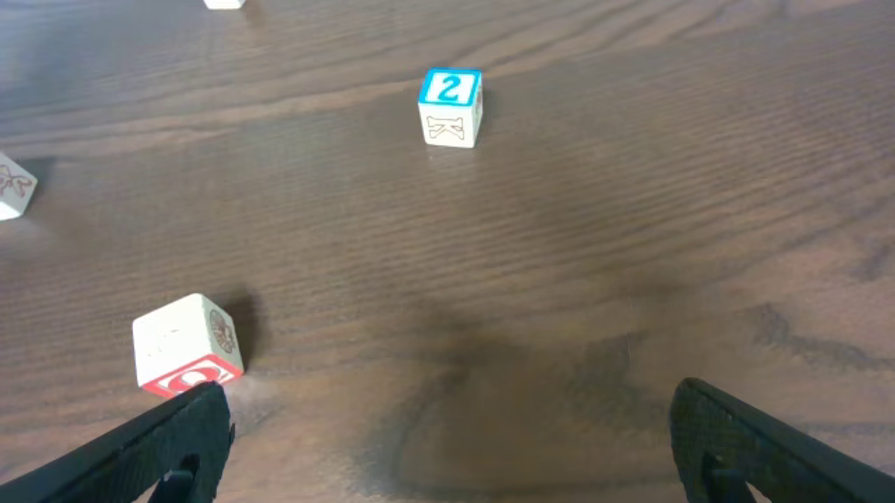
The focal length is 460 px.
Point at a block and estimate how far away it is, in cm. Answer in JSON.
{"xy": [452, 84], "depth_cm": 24.1}
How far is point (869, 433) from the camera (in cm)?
16.4
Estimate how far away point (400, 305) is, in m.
0.21
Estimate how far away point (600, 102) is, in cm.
26.4
